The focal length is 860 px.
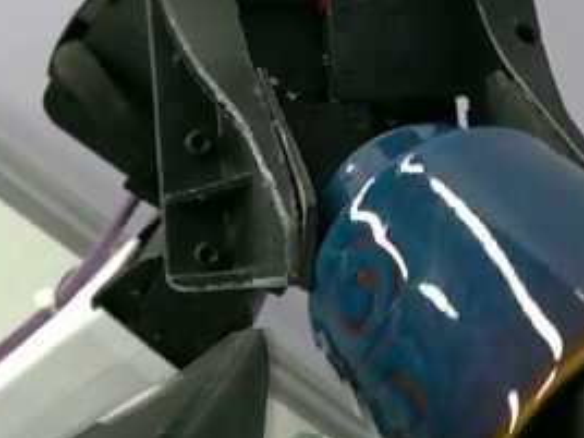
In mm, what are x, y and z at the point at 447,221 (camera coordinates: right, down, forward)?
(26, 0, 140)

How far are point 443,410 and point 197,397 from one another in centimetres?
3.9

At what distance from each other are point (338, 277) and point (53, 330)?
11.60 inches

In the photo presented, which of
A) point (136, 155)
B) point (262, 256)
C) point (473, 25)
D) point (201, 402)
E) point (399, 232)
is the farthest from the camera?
point (136, 155)

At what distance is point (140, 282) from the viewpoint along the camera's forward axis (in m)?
0.378

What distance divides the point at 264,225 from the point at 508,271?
0.266 ft

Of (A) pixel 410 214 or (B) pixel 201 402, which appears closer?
(B) pixel 201 402

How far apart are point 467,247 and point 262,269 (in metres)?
0.068

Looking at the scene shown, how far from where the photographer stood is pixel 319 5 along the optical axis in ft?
0.779

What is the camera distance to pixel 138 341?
1.313 feet

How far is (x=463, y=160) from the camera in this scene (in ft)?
0.495

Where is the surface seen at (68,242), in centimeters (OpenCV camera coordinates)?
(-19.4, 2.1, 78.7)

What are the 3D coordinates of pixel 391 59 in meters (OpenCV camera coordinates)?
(0.027, -0.043, 0.228)

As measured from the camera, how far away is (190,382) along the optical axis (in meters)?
0.117

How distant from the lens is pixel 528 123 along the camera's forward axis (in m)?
0.191

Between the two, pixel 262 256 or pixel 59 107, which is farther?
pixel 59 107

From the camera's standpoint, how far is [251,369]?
12.6cm

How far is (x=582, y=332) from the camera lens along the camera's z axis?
0.374 feet

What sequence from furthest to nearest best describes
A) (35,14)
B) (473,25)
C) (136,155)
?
(35,14), (136,155), (473,25)

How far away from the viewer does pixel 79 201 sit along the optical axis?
78.6 cm

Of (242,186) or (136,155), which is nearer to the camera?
(242,186)

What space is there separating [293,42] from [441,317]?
0.121m

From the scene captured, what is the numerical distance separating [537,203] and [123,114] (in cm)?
21.6
